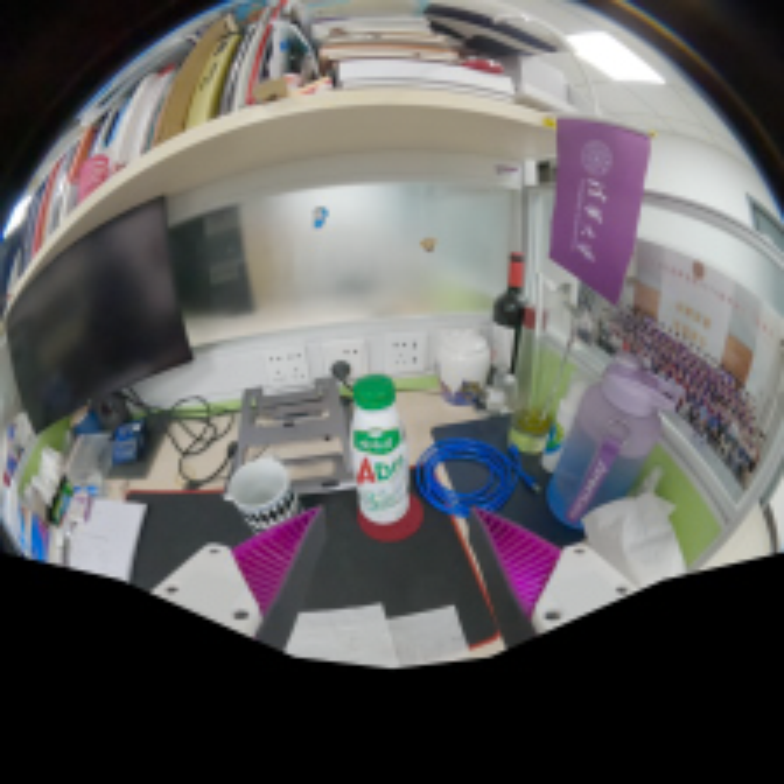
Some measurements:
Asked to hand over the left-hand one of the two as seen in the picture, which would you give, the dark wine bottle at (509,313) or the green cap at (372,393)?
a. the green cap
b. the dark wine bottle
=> a
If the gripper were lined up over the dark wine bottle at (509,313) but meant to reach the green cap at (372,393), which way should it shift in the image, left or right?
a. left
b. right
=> a
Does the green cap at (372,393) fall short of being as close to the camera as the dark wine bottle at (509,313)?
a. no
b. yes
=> a
